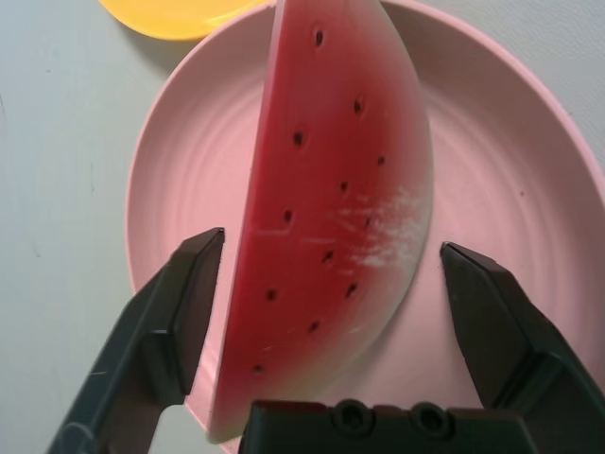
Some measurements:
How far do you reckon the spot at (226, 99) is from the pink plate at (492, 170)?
approx. 11 centimetres

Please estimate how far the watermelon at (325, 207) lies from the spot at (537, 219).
approx. 7 centimetres

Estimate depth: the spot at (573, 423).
approx. 7 centimetres

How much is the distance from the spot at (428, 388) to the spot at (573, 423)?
approx. 7 centimetres

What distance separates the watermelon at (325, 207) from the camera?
approx. 8 centimetres

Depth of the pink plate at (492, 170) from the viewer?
approx. 11 centimetres

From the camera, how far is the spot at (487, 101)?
approx. 11 centimetres

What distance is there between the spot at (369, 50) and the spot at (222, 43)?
approx. 8 centimetres

